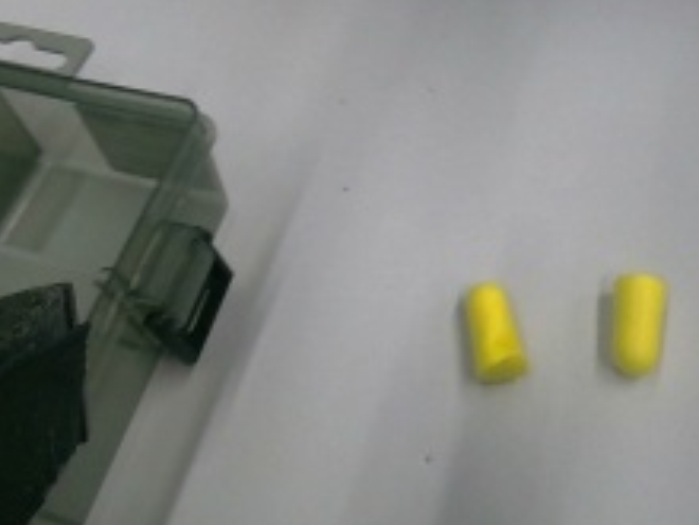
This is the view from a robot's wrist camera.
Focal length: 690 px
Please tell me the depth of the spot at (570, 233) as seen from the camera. 19.3cm from the camera.
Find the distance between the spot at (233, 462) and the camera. Depth: 16.9cm.
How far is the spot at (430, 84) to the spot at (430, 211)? About 4.8cm.
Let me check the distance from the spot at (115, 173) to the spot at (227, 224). About 3.7cm, straight-line.
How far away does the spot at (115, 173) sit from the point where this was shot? Roughly 20.4cm from the viewpoint.
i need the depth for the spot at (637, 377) Its depth is about 17.3cm.
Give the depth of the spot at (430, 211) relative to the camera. It's about 19.9cm away.
